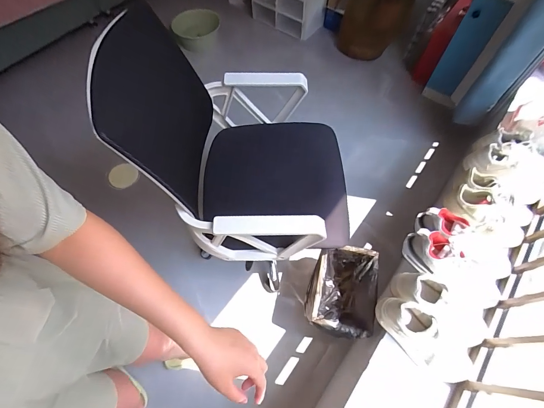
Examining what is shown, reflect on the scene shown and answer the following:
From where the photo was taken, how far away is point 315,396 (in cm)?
110.9

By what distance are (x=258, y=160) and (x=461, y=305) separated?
759 mm

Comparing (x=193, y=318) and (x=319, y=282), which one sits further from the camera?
(x=319, y=282)

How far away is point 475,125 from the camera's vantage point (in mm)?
1398

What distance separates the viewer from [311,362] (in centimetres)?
117.8

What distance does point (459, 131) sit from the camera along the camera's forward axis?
145.6cm

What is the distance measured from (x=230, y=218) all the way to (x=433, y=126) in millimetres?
1397

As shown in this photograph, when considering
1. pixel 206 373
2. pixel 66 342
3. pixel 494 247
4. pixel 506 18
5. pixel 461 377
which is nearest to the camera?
pixel 206 373

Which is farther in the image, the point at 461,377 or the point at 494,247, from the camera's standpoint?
the point at 494,247

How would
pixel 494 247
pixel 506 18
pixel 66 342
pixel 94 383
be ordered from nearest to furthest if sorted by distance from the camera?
pixel 66 342 → pixel 94 383 → pixel 494 247 → pixel 506 18

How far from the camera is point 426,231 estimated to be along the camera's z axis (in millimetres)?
820

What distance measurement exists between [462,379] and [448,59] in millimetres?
1433

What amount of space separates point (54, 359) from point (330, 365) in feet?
3.221

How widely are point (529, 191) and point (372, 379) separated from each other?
779 millimetres

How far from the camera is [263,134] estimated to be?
1.059 meters

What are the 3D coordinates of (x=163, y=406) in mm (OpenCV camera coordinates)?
(-387, 719, 1032)

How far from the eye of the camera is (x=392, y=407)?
2.457 ft

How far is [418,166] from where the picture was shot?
148.3 centimetres

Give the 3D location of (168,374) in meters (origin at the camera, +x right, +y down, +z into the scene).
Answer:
(-0.390, 0.641, 1.093)

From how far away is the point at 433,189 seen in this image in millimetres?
1379

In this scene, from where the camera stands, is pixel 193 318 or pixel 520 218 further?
pixel 520 218

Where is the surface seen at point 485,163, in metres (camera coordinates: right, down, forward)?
(0.702, -0.134, 0.955)

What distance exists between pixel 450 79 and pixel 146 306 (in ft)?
5.681
